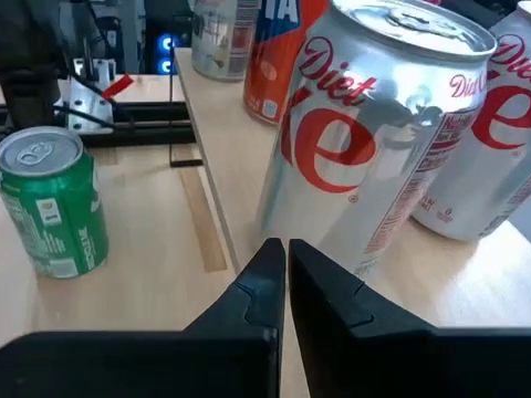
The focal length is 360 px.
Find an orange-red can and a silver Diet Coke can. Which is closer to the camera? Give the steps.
Orange-red can: at (287, 16), depth ≈ 22.1 cm
Silver Diet Coke can: at (387, 92), depth ≈ 10.1 cm
Compare the depths: 10.1 < 22.1
Closer to the camera: silver Diet Coke can
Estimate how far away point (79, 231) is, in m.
0.276
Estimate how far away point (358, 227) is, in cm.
13.7
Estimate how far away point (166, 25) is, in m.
1.679
